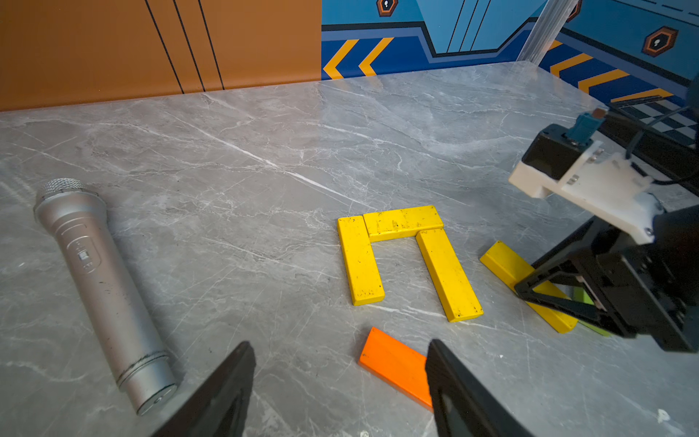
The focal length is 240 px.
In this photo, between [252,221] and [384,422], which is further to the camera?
[252,221]

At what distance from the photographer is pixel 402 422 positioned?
18.6 centimetres

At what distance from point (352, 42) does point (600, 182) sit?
0.490 meters

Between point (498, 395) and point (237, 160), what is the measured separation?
37.5cm

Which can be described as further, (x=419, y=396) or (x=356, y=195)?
(x=356, y=195)

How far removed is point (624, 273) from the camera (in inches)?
6.50

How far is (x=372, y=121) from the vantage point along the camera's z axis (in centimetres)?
42.9

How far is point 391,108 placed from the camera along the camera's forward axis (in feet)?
1.506

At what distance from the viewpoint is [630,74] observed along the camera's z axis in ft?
1.735

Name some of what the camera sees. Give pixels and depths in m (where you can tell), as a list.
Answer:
- orange block [395, 365]: 0.196 m
- green block [584, 298]

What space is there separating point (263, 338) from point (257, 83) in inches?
18.48

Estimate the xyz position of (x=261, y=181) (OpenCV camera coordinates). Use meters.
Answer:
(-0.106, -0.040, 0.325)

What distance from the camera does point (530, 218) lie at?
31.9 cm

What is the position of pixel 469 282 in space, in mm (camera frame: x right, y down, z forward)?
(135, 68, 259)

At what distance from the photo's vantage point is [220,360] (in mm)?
202

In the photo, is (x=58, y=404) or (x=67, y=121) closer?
(x=58, y=404)

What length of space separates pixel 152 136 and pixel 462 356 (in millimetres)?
469

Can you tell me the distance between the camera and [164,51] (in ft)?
1.373
